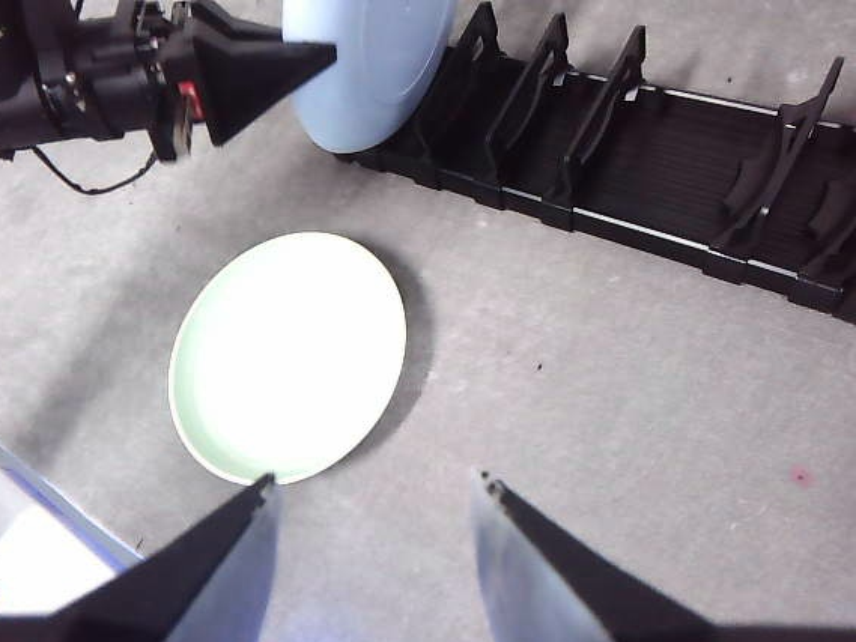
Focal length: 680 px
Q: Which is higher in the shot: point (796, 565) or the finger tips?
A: The finger tips
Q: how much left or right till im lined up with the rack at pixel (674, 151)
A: Right: 19.5 centimetres
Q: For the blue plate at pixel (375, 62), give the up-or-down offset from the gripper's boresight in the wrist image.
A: Up: 9.1 centimetres
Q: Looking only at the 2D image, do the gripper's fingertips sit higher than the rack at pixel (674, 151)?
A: No
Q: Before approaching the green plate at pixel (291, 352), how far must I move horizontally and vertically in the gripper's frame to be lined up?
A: Left: 7.4 centimetres, down: 11.6 centimetres
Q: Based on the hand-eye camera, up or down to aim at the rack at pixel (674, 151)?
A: Up
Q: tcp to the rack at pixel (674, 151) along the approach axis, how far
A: About 36.3 centimetres
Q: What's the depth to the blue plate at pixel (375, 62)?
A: About 40.7 centimetres
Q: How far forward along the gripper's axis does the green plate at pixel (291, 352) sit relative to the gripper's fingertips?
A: About 38.2 centimetres
